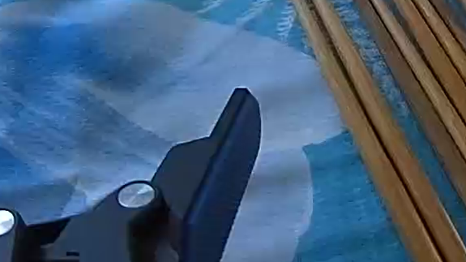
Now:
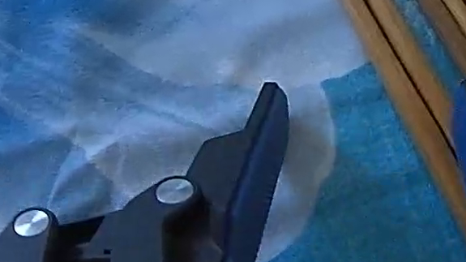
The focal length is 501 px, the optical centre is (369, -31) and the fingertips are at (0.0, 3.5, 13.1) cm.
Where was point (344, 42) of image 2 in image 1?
[324, 111]
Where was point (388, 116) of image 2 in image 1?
[362, 180]
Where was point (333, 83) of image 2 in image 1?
[313, 148]
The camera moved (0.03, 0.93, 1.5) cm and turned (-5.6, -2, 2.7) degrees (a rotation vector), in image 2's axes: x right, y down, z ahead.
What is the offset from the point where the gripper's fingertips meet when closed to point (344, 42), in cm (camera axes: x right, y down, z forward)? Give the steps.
In image 1: (324, 111)
Lens distortion: too large to triangulate
Depth ≈ 14.3 cm
Right of the camera = (x − centre x) × depth ÷ focal length = (344 − 369) × 14.3 ÷ 501 = -0.7 cm
Down from the camera = (y − centre y) × depth ÷ focal length = (42 − (-31)) × 14.3 ÷ 501 = 2.1 cm
From the fingertips = (right, down, depth) − fingertips = (-0.7, 2.1, 14.3) − (0.0, 3.5, 13.1) = (-0.7, -1.4, 1.2) cm
If I closed now, would that point be between the fingertips? no
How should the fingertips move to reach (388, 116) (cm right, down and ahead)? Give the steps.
In image 1: (362, 180)
Lens distortion: too large to triangulate
Depth ≈ 13.1 cm
Right of the camera ≈ 0.5 cm
Down from the camera ≈ 4.0 cm
From the fingertips = (right, down, depth) − fingertips = (0.5, 4.0, 13.1) − (0.0, 3.5, 13.1) = (0.5, 0.5, 0.0) cm
If I closed now, would that point be between the fingertips? yes
